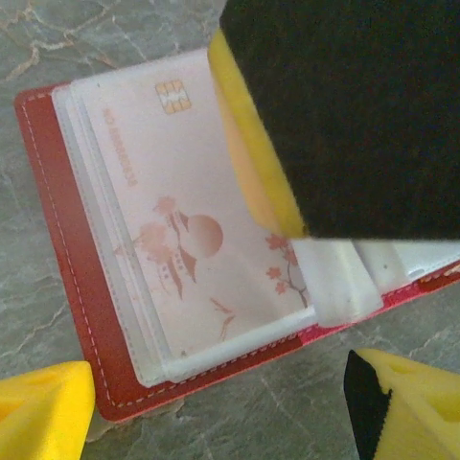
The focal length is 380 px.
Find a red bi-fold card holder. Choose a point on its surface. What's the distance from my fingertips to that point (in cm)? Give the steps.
Where the fingertips would meet: pixel (218, 370), depth ≈ 9.4 cm
Red bi-fold card holder: pixel (185, 294), depth ≈ 10.3 cm
Ahead = object depth - fingertip depth = 10.3 - 9.4 = 0.9 cm
Right of the fingertips ≈ -0.9 cm
Down from the fingertips ≈ -1.7 cm
Distance = √(ahead² + right² + down²) = √(0.9² + (-0.9)² + (-1.7)²) = 2.1 cm
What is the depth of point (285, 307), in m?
0.105
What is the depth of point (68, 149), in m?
0.115
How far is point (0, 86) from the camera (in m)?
0.127
